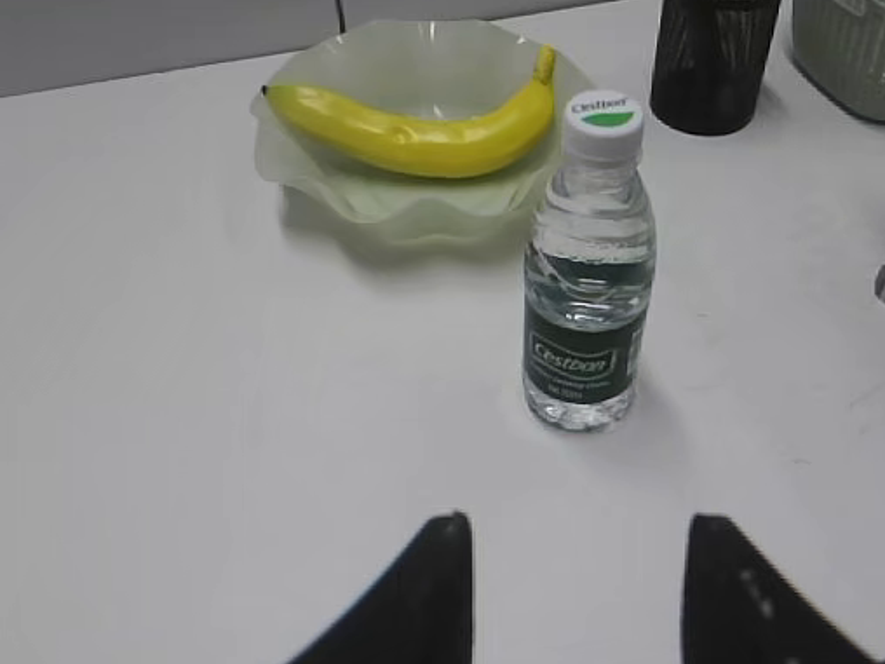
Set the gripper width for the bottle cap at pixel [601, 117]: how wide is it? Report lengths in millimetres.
~29 mm
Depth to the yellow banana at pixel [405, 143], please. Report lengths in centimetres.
~53.3 cm
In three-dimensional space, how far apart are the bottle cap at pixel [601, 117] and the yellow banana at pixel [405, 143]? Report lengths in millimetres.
~243 mm
